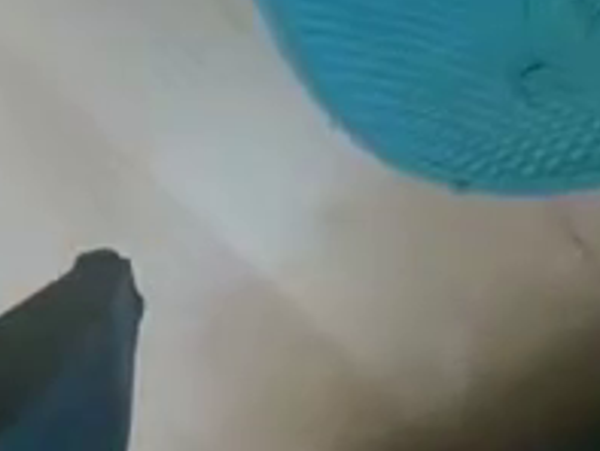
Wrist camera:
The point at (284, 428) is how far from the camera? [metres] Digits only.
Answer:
0.197
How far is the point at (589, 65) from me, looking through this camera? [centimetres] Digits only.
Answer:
11.9
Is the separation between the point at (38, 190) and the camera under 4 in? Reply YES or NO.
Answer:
NO
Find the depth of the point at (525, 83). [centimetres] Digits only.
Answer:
12.1
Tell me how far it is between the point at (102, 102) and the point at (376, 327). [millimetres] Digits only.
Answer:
65
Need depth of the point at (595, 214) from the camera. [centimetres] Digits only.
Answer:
16.8
